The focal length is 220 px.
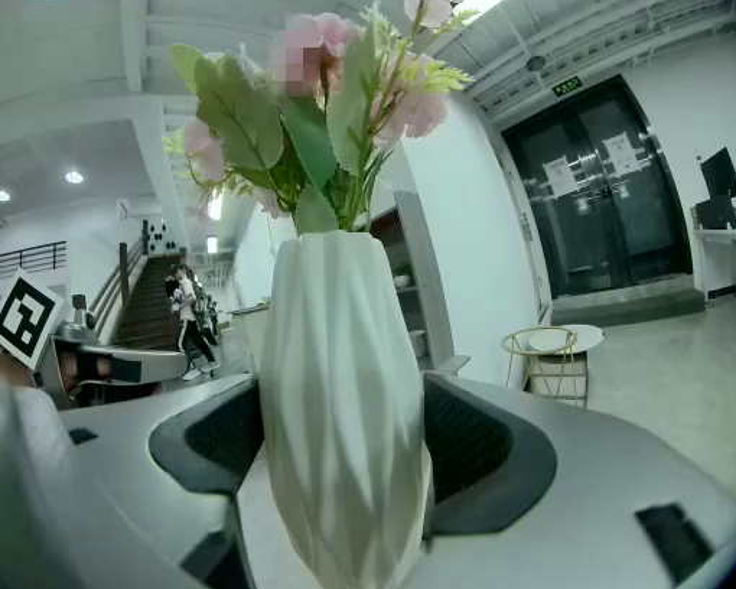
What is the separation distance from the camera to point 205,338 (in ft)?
8.499

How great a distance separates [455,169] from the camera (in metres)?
1.039

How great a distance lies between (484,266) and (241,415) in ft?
3.865

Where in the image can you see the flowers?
[319, 96]

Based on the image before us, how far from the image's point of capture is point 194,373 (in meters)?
2.271

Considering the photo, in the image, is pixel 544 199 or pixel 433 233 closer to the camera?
pixel 433 233

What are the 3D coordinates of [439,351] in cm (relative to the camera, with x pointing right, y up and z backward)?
(24.1, -19.4, -72.2)

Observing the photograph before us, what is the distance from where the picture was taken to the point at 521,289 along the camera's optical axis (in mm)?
1434

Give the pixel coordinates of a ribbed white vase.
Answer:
(344, 397)

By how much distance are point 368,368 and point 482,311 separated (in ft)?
3.419

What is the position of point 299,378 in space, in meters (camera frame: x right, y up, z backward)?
(-0.027, -0.034, -0.083)

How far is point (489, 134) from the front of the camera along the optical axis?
6.517 feet

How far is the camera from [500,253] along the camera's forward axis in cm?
123.5

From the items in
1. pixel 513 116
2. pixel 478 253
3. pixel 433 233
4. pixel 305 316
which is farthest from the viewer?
pixel 513 116

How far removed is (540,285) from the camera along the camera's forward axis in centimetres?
218.5

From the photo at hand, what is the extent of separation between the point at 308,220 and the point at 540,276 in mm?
2926

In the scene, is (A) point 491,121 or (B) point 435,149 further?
(A) point 491,121

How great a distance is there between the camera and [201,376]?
2288mm

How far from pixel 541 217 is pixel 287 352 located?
133.15 inches
